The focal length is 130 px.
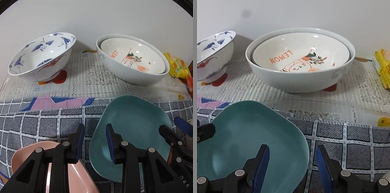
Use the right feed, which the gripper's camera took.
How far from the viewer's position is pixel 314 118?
0.597 ft

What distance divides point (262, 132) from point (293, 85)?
0.078 m

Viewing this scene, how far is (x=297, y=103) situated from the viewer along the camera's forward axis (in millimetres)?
205

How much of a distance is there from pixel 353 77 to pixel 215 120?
0.266 meters

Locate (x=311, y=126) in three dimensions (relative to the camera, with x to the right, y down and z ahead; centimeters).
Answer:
(2.5, 4.1, 17.4)

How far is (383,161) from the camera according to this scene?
0.133 m

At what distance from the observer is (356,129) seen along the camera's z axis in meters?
0.166

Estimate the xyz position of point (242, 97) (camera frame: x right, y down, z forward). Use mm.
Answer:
(-95, 0, 233)

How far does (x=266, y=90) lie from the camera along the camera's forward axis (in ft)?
0.794

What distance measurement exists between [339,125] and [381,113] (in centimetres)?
8.9

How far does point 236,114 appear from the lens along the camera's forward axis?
0.176 m

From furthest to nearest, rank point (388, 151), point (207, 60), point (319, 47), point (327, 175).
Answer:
1. point (319, 47)
2. point (207, 60)
3. point (388, 151)
4. point (327, 175)

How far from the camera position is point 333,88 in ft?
0.777

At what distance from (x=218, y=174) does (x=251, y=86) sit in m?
0.172

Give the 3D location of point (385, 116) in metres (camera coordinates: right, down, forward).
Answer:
(0.155, 0.028, 0.179)

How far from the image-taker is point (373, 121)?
172 mm

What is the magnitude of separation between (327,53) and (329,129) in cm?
17.7

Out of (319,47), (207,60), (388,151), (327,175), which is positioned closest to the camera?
(327,175)

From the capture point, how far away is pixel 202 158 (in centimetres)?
13.6

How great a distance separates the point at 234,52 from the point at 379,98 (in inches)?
15.60

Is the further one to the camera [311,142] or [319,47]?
[319,47]

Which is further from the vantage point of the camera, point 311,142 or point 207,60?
point 207,60

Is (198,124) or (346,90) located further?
(346,90)
